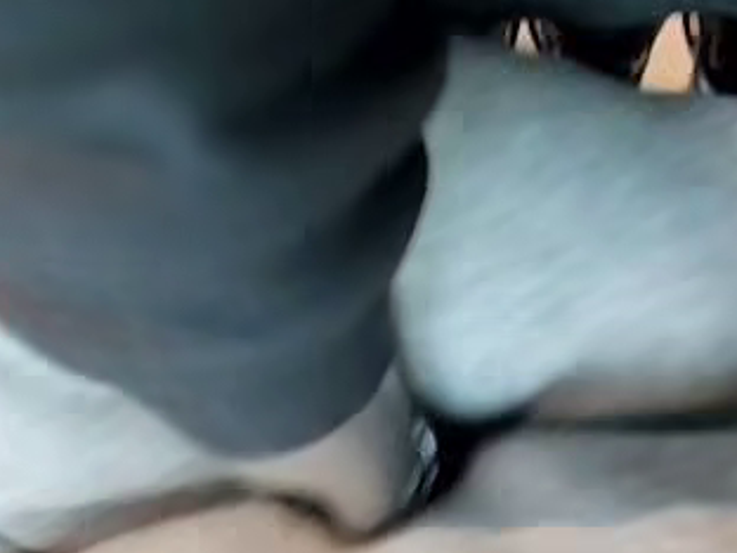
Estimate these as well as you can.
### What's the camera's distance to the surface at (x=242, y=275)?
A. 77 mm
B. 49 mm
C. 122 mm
A. 77 mm

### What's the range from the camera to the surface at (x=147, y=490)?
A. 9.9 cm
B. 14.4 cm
A. 9.9 cm

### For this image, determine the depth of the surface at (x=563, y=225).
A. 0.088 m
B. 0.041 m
A. 0.088 m

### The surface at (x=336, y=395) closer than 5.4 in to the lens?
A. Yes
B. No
A. Yes

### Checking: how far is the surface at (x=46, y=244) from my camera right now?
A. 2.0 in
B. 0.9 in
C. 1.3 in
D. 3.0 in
D. 3.0 in

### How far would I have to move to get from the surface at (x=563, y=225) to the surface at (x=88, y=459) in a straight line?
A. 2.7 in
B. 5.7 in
A. 2.7 in

